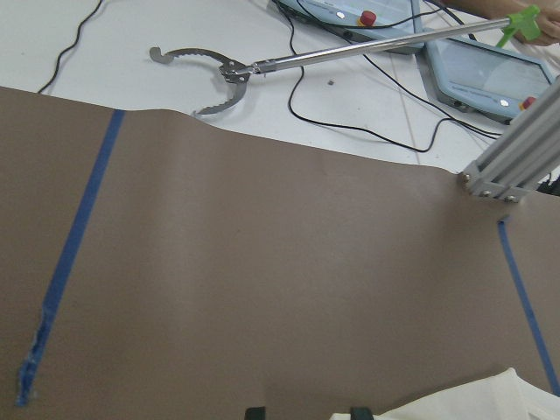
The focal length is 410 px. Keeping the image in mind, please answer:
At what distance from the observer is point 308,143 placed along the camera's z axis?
1.921 ft

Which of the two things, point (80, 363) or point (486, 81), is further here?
point (486, 81)

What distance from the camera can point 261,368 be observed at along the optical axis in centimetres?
28.1

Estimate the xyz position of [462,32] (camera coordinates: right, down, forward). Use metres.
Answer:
(0.360, -0.356, 0.804)

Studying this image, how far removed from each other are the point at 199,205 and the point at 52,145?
0.429 ft

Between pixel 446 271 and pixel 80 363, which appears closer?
pixel 80 363

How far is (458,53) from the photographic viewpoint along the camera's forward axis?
0.82 meters

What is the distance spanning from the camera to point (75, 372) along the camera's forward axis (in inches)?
9.78

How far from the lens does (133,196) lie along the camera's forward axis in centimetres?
33.0

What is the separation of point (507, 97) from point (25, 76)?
0.79 meters

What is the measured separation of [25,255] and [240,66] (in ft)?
1.40

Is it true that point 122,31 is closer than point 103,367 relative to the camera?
No

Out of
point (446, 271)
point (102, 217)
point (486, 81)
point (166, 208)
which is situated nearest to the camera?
point (102, 217)

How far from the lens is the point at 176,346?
0.27 metres

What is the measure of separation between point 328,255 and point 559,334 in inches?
9.05

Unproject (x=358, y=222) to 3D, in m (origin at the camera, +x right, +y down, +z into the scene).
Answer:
(0.073, 0.010, 0.381)

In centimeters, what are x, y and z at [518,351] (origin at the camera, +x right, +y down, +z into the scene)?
(20.5, 12.0, 35.0)

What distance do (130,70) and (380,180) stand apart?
0.38 m

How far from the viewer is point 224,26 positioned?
695 mm

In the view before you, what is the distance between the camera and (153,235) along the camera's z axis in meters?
0.32

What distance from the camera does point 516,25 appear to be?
0.86 metres

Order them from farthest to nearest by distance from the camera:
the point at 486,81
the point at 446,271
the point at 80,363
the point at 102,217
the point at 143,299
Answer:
the point at 486,81, the point at 446,271, the point at 102,217, the point at 143,299, the point at 80,363

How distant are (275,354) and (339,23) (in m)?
0.66
